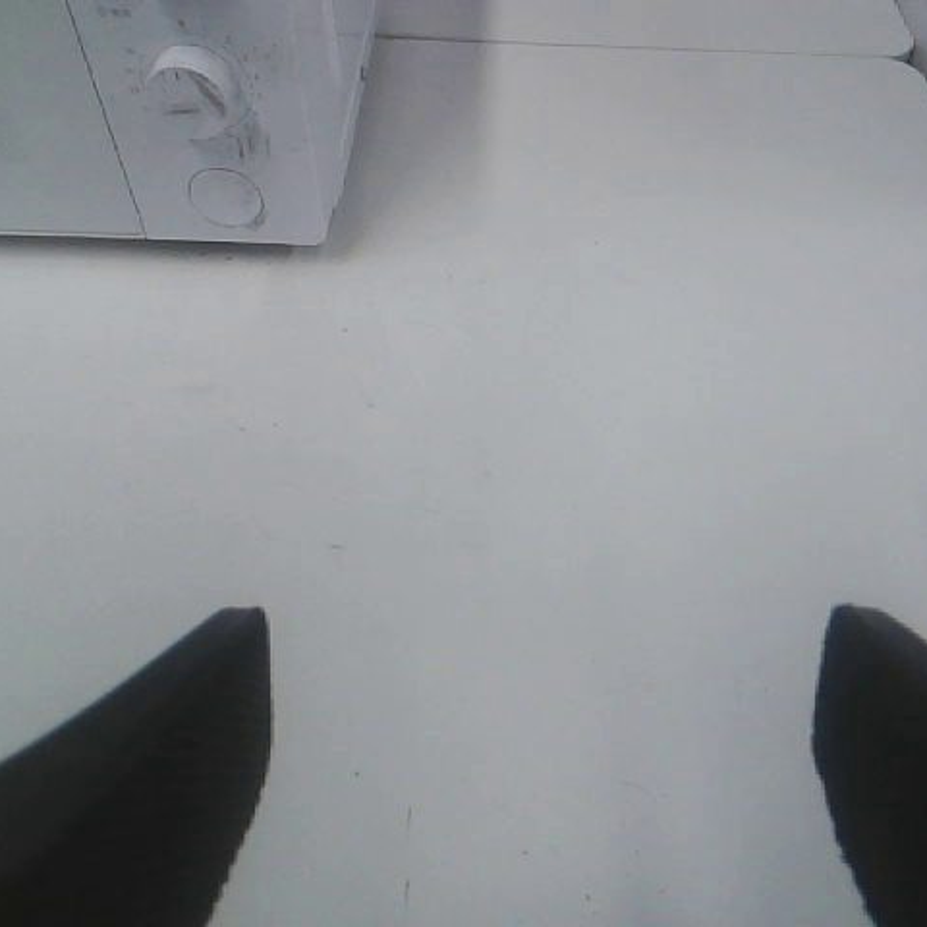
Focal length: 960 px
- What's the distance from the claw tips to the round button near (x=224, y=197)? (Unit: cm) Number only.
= 42.8
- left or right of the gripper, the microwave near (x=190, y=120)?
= left
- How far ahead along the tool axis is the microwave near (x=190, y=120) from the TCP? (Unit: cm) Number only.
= 35.7
